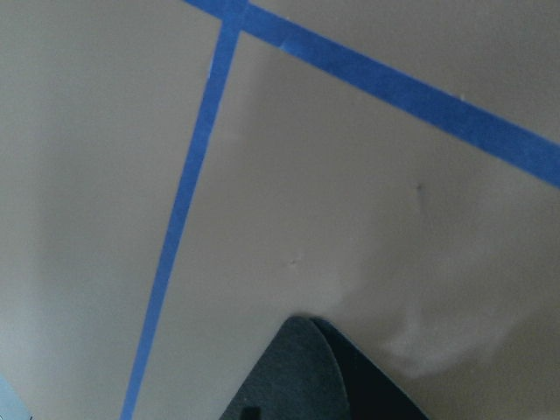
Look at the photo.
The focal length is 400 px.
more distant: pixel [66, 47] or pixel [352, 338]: pixel [66, 47]
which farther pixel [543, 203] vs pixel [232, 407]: pixel [232, 407]
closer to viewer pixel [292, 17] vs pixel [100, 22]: pixel [292, 17]
